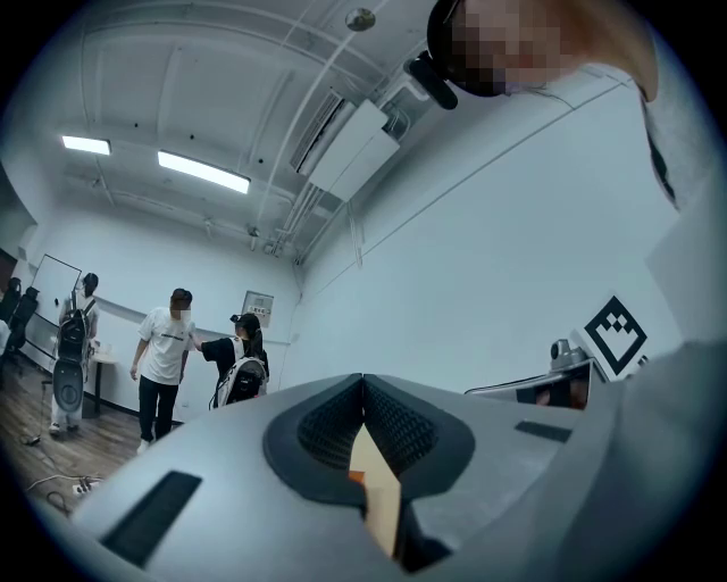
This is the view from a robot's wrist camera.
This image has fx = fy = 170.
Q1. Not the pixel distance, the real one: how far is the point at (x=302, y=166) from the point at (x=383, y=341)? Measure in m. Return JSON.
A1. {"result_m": 1.85}

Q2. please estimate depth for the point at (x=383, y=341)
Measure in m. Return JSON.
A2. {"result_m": 1.17}

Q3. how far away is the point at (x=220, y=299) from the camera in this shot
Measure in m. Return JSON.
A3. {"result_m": 2.22}

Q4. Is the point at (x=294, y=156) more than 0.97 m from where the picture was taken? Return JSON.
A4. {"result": true}

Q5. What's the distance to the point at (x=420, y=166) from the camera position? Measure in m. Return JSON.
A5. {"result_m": 1.35}

